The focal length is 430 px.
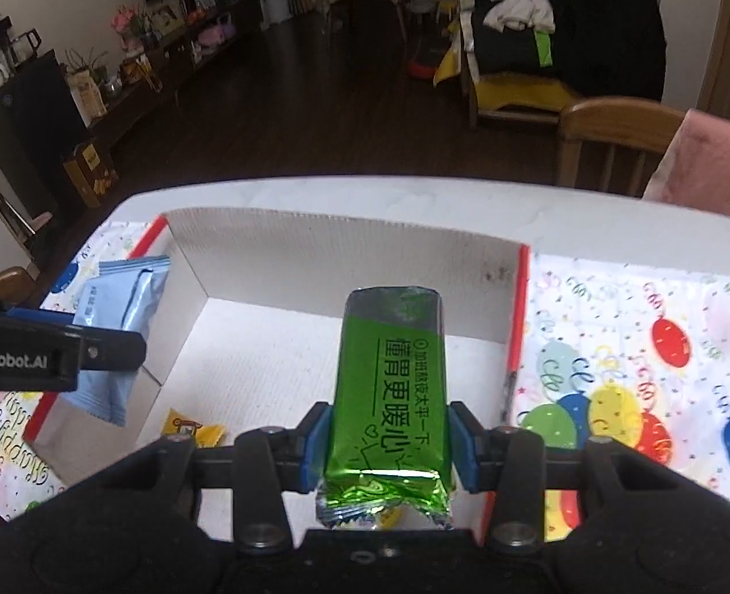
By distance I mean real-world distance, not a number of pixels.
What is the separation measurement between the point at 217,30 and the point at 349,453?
3869 millimetres

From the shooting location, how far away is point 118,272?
19.8cm

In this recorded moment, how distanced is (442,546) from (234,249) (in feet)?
1.015

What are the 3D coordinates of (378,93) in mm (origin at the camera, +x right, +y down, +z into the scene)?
(63, -1137, 2219)

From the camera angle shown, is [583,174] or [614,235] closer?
[614,235]

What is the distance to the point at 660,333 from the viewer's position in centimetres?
29.8

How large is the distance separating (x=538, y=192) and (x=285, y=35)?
12.683ft

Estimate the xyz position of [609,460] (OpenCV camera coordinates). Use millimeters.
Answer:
(51, 34, 75)

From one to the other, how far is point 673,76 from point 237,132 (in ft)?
7.297

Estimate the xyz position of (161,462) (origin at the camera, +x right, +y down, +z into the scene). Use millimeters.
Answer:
(-43, 34, 78)

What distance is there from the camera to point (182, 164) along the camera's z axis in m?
2.054

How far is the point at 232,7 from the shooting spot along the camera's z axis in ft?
10.152

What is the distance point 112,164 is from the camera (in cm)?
204.1

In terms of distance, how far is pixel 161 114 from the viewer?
2593 mm

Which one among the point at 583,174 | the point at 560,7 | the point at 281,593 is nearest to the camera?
the point at 281,593

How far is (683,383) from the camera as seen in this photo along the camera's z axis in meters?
0.267

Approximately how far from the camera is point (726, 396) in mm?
248

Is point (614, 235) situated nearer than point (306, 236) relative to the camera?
No

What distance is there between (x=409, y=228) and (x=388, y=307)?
0.360ft

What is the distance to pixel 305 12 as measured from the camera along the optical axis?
3826 millimetres

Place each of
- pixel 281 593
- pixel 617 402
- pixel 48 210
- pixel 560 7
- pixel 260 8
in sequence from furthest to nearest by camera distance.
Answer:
pixel 260 8
pixel 48 210
pixel 560 7
pixel 617 402
pixel 281 593

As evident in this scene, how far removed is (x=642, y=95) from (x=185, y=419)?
1.926 m

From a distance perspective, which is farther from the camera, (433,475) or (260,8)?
(260,8)
